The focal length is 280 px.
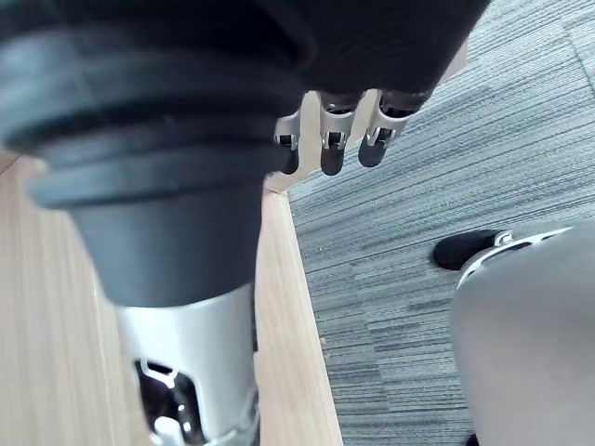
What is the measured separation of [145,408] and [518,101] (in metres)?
0.700

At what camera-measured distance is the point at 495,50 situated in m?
0.534

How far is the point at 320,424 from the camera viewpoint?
0.568m

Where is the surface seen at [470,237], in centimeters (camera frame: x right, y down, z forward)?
(34.1, 0.7, 52.3)

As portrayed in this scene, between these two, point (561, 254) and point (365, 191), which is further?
point (365, 191)

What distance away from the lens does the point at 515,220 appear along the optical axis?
0.498 metres

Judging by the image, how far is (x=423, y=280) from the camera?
56.2cm

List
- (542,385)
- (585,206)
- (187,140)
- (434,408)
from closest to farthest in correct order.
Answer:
(187,140) < (542,385) < (585,206) < (434,408)

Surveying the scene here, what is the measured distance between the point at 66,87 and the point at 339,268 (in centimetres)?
63.3

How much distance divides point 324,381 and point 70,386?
467mm

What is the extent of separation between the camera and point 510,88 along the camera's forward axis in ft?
1.698

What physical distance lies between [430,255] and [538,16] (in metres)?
0.493

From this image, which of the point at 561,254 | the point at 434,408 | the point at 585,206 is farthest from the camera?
the point at 434,408

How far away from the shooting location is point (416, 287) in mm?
568

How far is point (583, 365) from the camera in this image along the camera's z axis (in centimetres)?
11.9

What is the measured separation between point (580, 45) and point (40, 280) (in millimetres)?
930

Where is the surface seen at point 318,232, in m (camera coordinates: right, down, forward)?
(0.072, -0.002, 0.679)

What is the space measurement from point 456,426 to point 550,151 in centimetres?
52.2

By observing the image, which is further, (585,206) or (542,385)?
(585,206)

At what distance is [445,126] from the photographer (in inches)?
22.28

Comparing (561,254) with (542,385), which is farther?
(561,254)

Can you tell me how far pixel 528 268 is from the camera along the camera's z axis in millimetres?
173

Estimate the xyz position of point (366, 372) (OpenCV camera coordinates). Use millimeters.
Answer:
(166, 295, 595)
